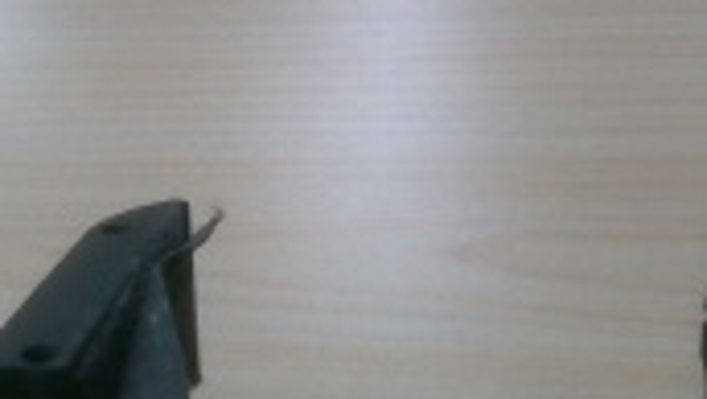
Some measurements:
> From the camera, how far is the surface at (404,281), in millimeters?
Around 204 millimeters.
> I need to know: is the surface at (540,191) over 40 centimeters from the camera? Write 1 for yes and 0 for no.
0
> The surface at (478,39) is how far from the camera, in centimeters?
Around 30.1 centimeters.
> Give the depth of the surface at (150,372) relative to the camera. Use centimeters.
Around 8.2 centimeters.
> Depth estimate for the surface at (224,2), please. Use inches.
Around 13.3 inches.
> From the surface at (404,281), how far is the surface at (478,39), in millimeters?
Around 125 millimeters.
